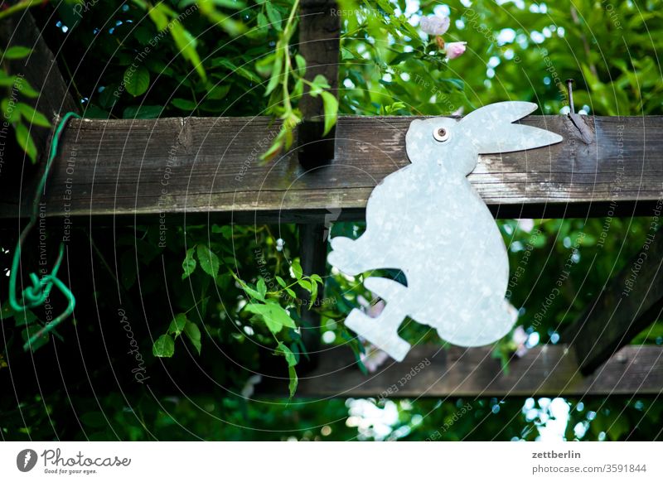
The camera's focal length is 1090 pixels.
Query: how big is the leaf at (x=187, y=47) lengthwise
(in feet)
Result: 0.2 feet
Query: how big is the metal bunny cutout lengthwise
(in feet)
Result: 1.0 feet
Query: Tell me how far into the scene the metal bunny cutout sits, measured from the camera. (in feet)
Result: 3.9 feet
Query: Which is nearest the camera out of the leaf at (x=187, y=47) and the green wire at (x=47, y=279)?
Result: the leaf
